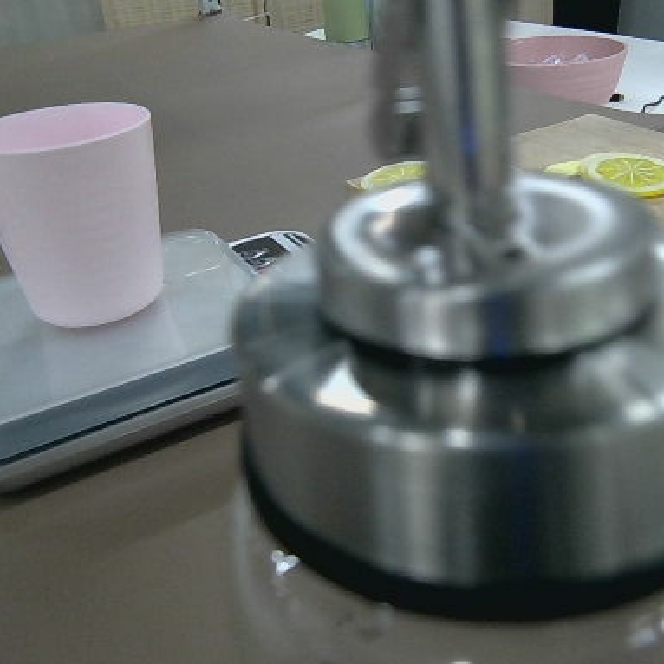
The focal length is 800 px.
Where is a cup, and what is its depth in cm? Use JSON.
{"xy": [61, 208], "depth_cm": 31.3}
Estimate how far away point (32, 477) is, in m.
0.31
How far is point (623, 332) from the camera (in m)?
0.24
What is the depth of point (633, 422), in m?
0.22
